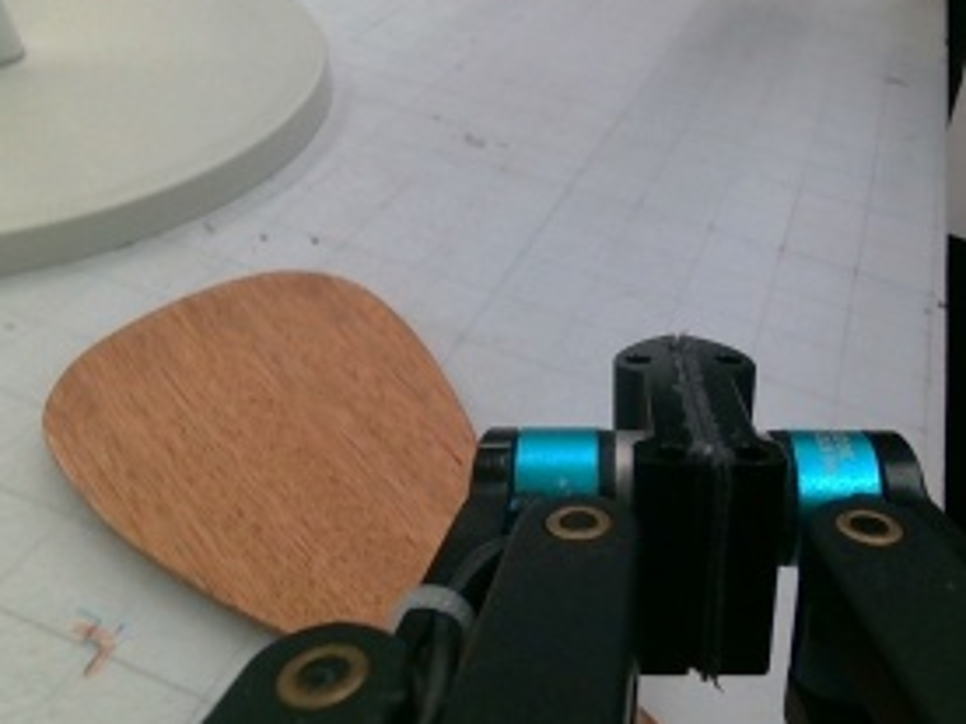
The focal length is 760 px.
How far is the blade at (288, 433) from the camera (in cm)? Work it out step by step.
True size ≈ 7.4 cm
Opposite edges: (159, 562), (402, 320)
Size in pixels = √((402 − 159)² + (562 − 320)²) = 343 px
Depth = focal length × true size / size in pixels = 760 × 7.4 / 343 = 16.4 cm
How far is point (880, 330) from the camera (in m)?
0.216
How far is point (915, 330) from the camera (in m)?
0.218
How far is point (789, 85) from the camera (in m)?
0.324
